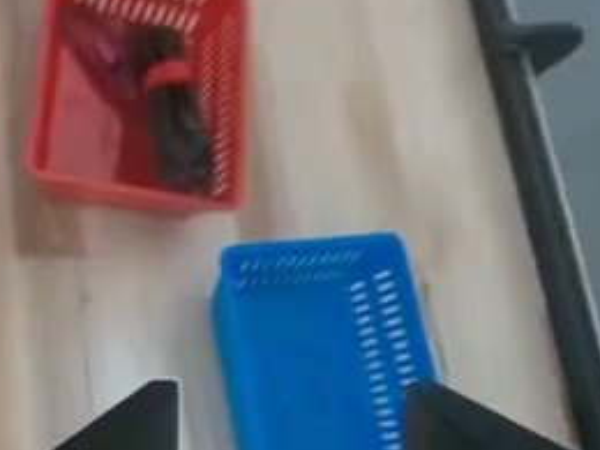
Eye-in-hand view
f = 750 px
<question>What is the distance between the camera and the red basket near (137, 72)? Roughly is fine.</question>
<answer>Around 17 inches</answer>
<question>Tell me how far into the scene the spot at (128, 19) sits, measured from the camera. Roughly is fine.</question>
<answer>Around 18 inches</answer>
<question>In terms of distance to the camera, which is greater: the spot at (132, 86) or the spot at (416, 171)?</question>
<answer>The spot at (416, 171)</answer>
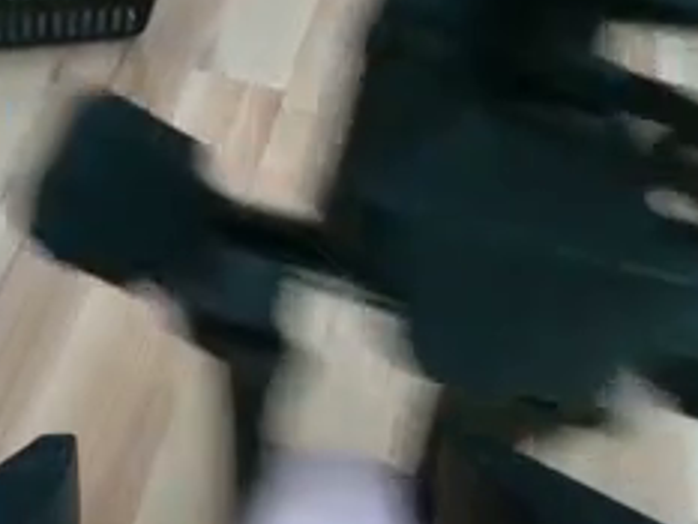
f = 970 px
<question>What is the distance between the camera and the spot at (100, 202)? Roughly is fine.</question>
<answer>Around 8 inches</answer>
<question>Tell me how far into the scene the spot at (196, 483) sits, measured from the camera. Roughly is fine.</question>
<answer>Around 12 inches</answer>
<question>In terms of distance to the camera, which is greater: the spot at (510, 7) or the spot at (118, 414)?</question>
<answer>The spot at (118, 414)</answer>
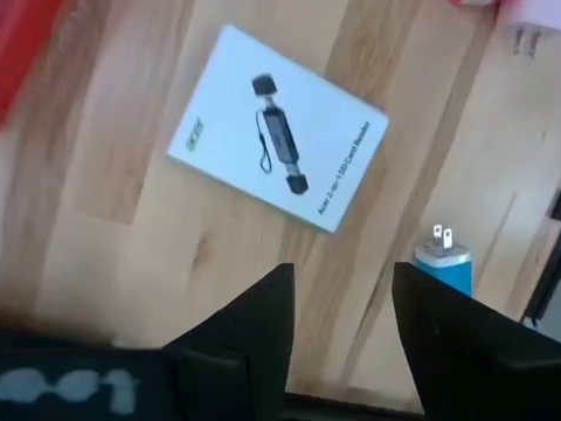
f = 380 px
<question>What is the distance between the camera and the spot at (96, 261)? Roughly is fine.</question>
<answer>Around 10 inches</answer>
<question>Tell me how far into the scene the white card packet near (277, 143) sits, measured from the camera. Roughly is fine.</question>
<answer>Around 9 inches</answer>
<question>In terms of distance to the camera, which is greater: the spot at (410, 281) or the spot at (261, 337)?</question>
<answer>The spot at (410, 281)</answer>
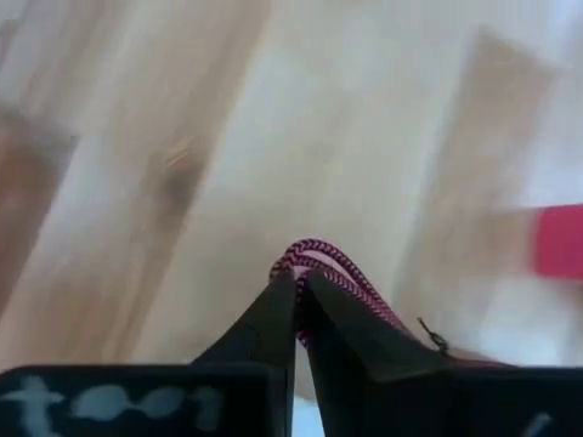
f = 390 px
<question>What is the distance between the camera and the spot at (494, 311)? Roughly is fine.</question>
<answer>Around 7 inches</answer>
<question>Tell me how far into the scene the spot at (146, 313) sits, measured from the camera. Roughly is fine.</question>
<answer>Around 5 inches</answer>
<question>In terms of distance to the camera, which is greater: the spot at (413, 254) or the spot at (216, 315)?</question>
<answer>The spot at (413, 254)</answer>
